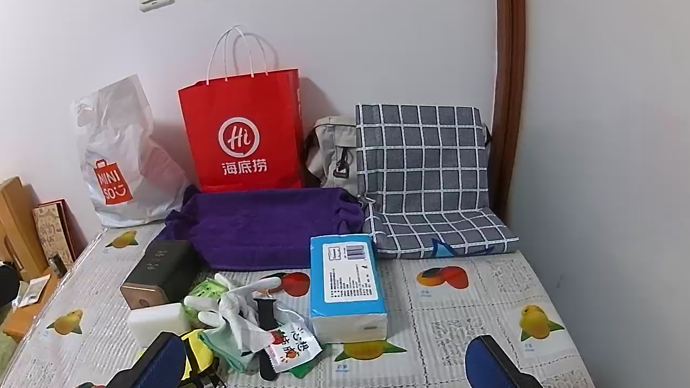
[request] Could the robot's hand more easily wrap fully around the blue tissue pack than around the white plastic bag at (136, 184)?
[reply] yes
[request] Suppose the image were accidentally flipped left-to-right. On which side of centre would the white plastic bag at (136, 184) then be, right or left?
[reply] right
